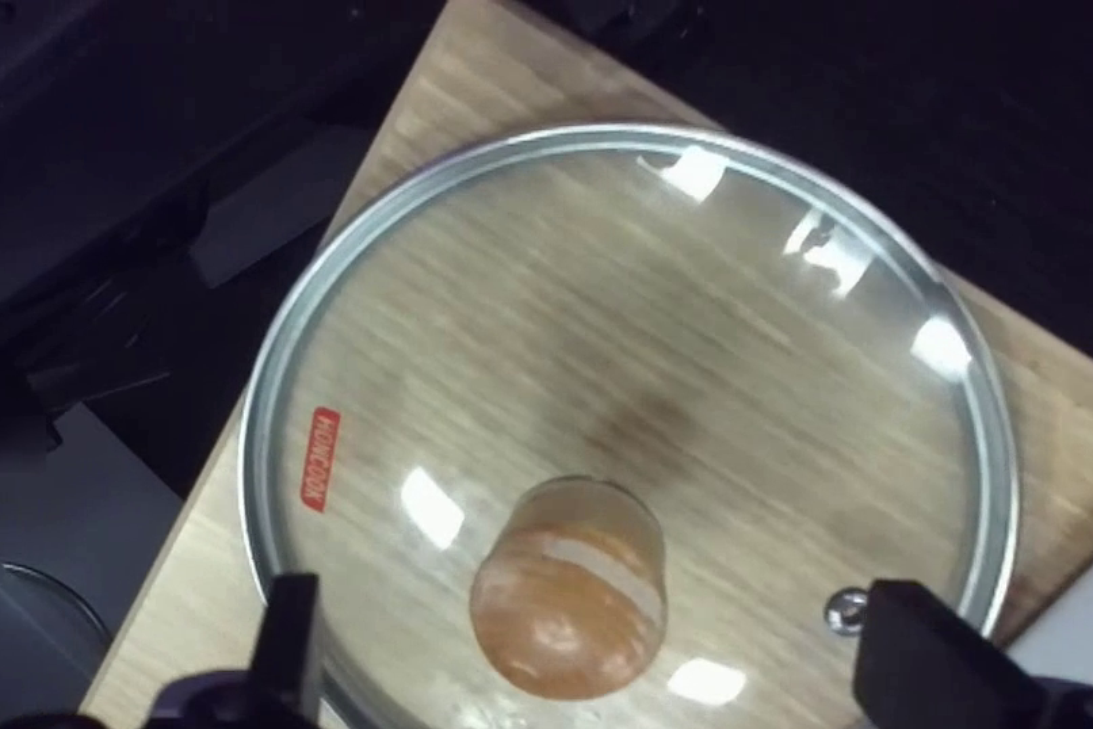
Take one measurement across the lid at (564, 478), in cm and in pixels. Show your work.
Actual size ≈ 18.0 cm
Edges: (241, 486), (1013, 467)
Size in the image = sqrt((1013 - 241)^2 + (486 - 467)^2) = 772 px
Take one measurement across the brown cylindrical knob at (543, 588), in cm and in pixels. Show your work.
Actual size ≈ 3.6 cm
Edges: (472, 588), (664, 588)
Size in the image = 664 - 472 = 192 px
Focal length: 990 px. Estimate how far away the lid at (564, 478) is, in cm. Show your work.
Distance = focal length * actual size / size in the image = 990 * 18.0 / 772 = 23.1 cm
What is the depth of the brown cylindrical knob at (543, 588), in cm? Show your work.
Distance = focal length * actual size / size in the image = 990 * 3.6 / 192 = 18.6 cm
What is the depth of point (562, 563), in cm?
18.8
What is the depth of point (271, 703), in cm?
11.7
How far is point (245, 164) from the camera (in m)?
0.26
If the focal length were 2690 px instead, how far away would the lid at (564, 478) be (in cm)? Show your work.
Distance = focal length * actual size / size in the image = 2690 * 18.0 / 772 = 62.7 cm
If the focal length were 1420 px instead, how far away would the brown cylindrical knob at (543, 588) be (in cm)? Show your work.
Distance = focal length * actual size / size in the image = 1420 * 3.6 / 192 = 26.6 cm
